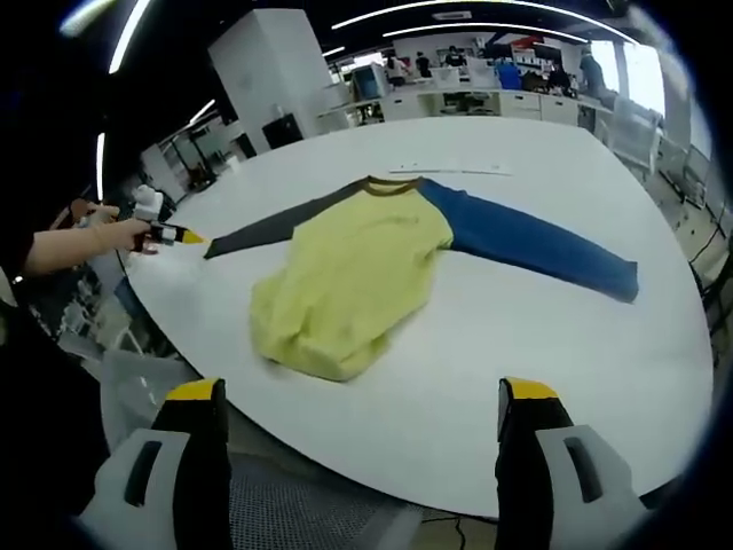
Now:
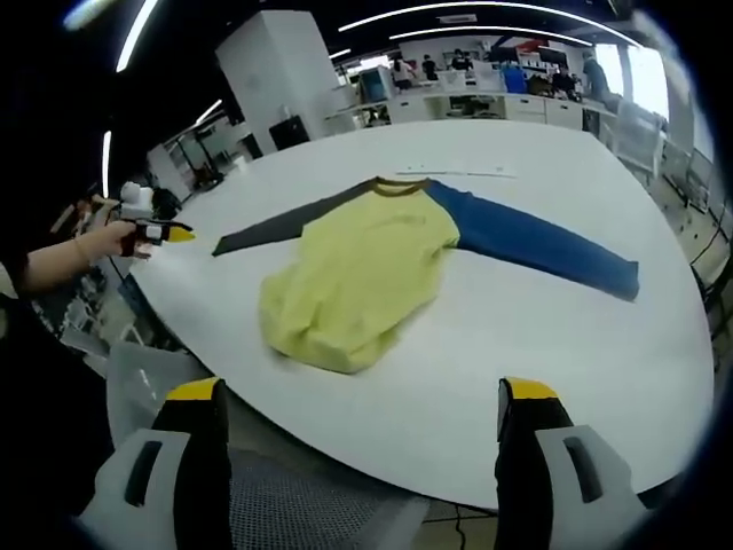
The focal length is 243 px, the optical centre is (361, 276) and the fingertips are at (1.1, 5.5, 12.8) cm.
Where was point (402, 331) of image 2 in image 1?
[394, 337]
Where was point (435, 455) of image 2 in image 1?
[431, 461]
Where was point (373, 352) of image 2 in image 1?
[365, 358]
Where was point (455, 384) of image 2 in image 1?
[449, 389]
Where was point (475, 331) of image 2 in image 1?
[470, 336]
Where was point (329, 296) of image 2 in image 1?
[319, 300]
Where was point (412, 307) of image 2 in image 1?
[404, 313]
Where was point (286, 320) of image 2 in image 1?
[276, 325]
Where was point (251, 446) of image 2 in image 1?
[247, 451]
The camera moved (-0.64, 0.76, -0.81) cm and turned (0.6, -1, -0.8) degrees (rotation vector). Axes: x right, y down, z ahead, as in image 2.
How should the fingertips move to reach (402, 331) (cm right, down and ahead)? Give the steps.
Match in image 1: (394, 337)
Lens distortion: small
With the camera's turn undone = (394, 337) rotated by (-0.6, 1, 0.8) degrees = (398, 340)
Disparity in y = 340 − 331 = 9 px, too small to triangulate
Estimated depth ≈ 27.0 cm
Right of the camera ≈ 4.7 cm
Down from the camera ≈ 6.3 cm
Offset = (right, down, depth) − fingertips = (4.7, 6.3, 27.0) − (1.1, 5.5, 12.8) = (3.6, 0.8, 14.2) cm
Between the fingers? no
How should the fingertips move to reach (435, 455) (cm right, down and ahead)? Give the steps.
Match in image 1: (431, 461)
Lens distortion: too large to triangulate
Estimated depth ≈ 16.6 cm
Right of the camera ≈ 6.6 cm
Down from the camera ≈ 16.0 cm
Offset = (right, down, depth) − fingertips = (6.6, 16.0, 16.6) − (1.1, 5.5, 12.8) = (5.5, 10.5, 3.8) cm
Between the fingers? no
